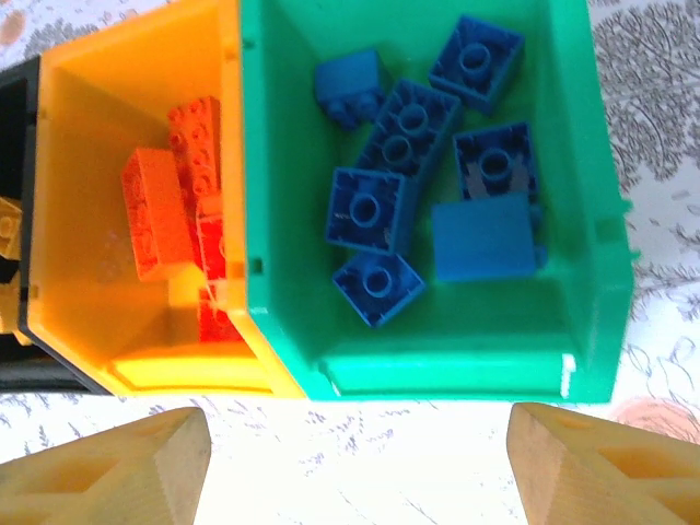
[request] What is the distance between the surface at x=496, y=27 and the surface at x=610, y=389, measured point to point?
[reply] 153mm
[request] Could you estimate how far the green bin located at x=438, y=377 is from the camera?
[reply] 166mm
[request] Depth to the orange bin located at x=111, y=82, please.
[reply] 226mm
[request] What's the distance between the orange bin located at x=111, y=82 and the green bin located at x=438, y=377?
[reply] 223mm
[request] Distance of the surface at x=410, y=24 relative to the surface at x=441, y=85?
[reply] 31mm
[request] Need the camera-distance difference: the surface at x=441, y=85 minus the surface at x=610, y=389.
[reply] 47mm
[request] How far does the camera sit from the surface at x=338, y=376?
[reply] 177mm
